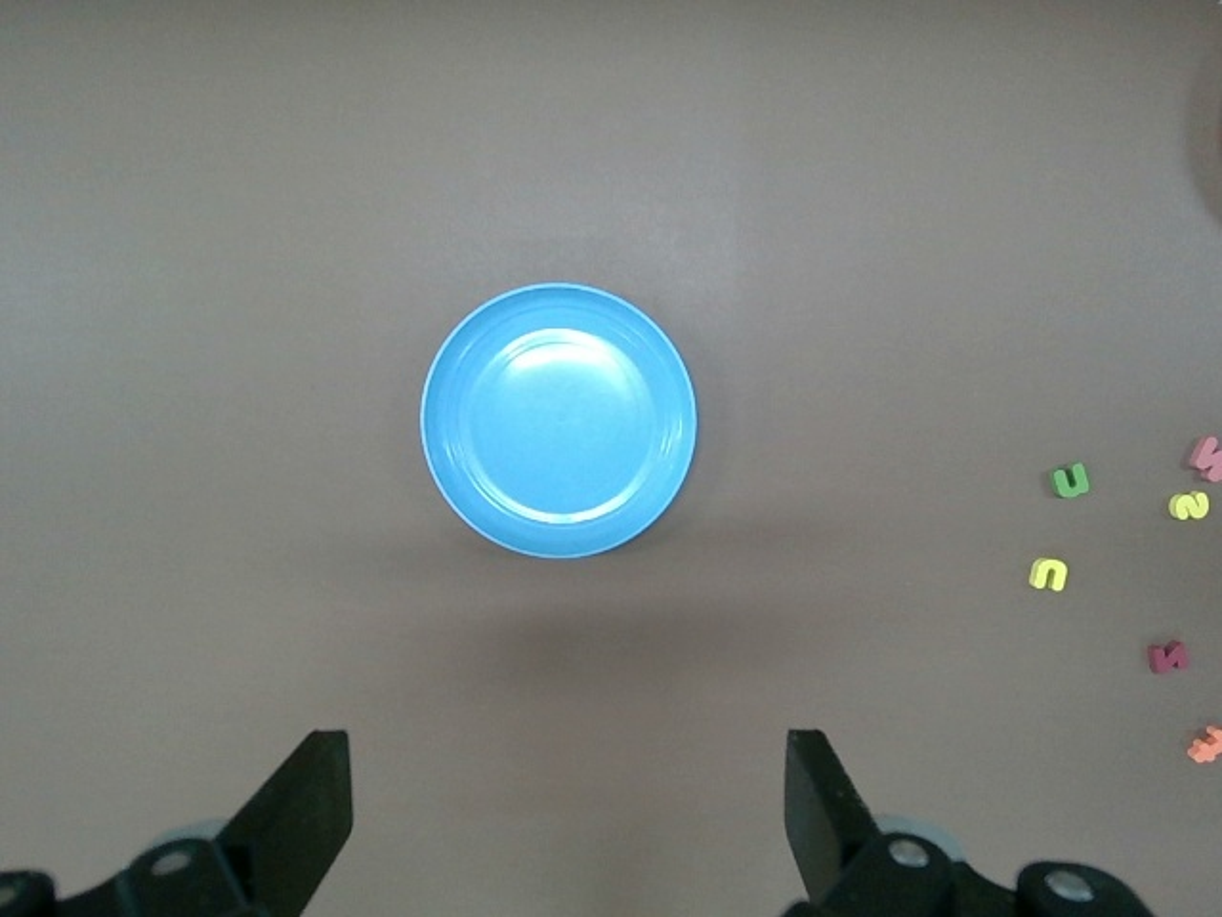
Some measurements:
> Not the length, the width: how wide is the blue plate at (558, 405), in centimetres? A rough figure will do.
20 centimetres
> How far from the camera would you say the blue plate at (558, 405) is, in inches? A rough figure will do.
22 inches
